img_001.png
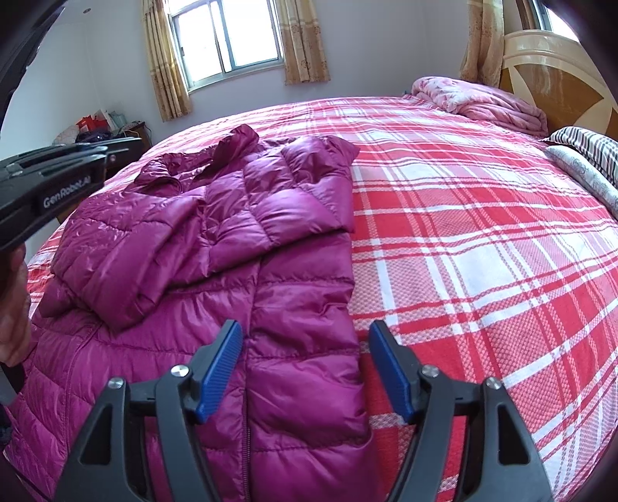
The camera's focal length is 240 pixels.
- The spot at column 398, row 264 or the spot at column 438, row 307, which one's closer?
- The spot at column 438, row 307 sits closer.
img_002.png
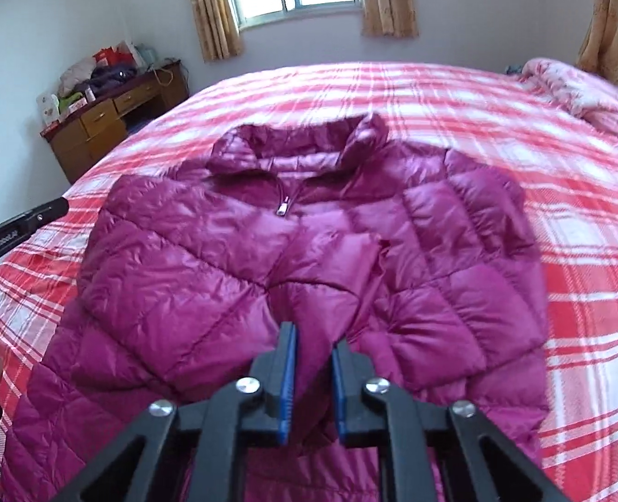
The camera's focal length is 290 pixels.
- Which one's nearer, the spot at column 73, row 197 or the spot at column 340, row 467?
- Going with the spot at column 340, row 467.
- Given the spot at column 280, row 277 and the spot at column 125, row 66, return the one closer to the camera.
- the spot at column 280, row 277
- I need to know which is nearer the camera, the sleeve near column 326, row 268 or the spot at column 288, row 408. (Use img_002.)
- The nearer one is the spot at column 288, row 408.
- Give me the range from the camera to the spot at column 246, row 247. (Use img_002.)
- I'd say 0.18 m.
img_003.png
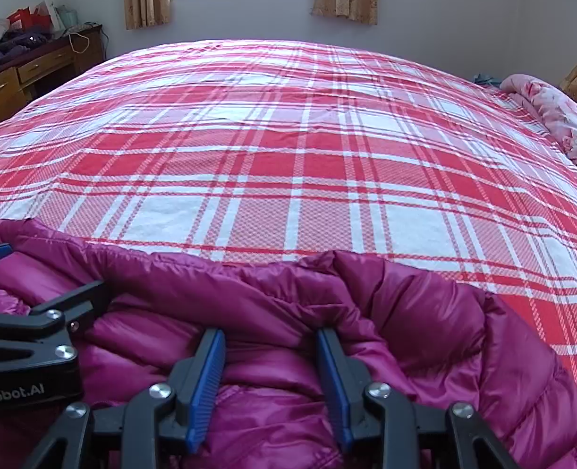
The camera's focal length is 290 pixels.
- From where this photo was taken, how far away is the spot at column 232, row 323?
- Its depth is about 0.11 m.
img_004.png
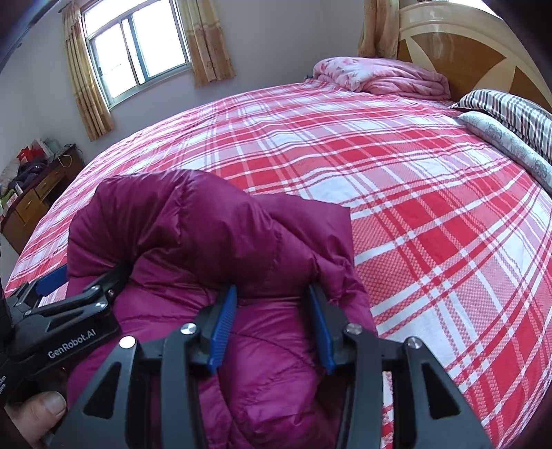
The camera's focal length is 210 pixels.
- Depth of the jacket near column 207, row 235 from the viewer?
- Estimated at 0.10 m.
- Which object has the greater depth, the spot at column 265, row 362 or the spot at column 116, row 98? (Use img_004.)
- It's the spot at column 116, row 98.
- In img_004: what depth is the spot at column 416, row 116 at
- About 0.36 m.
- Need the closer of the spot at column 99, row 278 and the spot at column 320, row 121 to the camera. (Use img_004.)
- Closer: the spot at column 99, row 278
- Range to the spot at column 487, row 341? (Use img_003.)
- That's 0.10 m.
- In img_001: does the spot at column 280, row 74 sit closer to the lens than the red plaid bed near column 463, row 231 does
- No
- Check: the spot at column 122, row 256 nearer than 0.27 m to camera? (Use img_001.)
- Yes
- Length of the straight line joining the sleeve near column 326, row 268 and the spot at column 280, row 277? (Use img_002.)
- Around 0.03 m.
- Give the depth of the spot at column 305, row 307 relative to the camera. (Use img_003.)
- The camera is 0.12 m from the spot at column 305, row 307.
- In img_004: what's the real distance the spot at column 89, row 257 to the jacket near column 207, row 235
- ~0.11 m
